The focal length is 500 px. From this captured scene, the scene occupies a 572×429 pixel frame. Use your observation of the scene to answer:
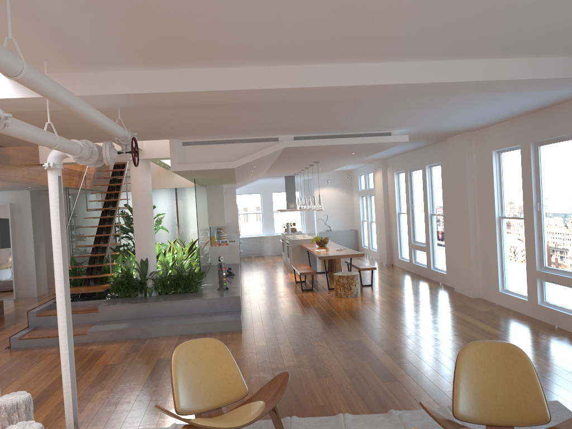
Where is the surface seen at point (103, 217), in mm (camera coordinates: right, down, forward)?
(-3529, 59, 9557)

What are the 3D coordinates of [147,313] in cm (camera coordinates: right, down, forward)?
(-207, 147, 737)

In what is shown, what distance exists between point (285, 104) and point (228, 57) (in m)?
1.39

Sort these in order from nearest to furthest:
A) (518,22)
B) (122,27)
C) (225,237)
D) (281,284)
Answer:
(122,27)
(518,22)
(281,284)
(225,237)

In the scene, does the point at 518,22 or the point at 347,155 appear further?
the point at 347,155

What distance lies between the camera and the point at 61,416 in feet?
14.1

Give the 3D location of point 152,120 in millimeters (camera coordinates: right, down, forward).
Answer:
(-1452, -1015, 5376)

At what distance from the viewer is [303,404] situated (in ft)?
13.9

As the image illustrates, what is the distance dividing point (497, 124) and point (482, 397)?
5.16 metres

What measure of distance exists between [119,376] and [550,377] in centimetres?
424

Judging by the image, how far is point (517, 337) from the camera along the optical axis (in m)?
5.80

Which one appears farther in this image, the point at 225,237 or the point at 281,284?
the point at 225,237

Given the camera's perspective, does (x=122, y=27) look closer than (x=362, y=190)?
Yes

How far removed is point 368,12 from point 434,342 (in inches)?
164

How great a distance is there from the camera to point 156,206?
11.4 meters

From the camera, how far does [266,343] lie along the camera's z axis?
6.18 metres

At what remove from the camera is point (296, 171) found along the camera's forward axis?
12.7m

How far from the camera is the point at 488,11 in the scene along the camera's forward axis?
2.95m

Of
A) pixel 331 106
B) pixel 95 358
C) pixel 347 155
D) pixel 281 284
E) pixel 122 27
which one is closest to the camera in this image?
pixel 122 27

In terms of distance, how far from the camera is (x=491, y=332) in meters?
6.07

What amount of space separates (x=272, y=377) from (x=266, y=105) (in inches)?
107

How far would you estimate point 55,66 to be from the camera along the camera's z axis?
3.53m

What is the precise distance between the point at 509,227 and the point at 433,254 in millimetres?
2956
